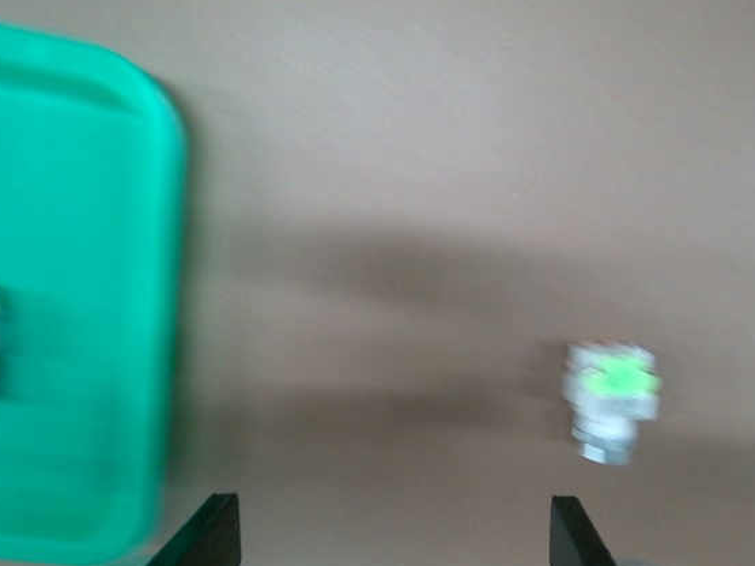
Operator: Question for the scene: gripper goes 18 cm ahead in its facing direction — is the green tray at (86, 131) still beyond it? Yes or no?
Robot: no
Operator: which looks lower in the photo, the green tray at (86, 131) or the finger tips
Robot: the finger tips
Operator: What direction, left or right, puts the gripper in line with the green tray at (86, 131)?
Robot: left
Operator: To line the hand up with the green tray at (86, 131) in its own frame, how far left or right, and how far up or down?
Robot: left: 15.9 cm; up: 14.0 cm
